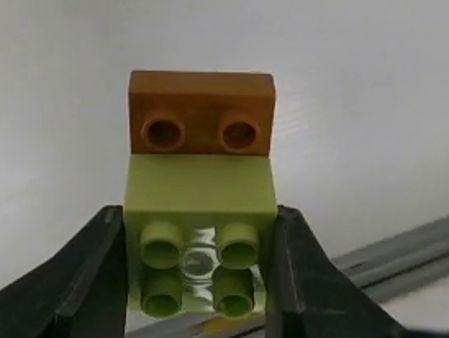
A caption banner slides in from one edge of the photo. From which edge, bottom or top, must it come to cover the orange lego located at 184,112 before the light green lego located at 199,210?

top

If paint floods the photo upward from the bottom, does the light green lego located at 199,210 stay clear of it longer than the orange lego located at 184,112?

no

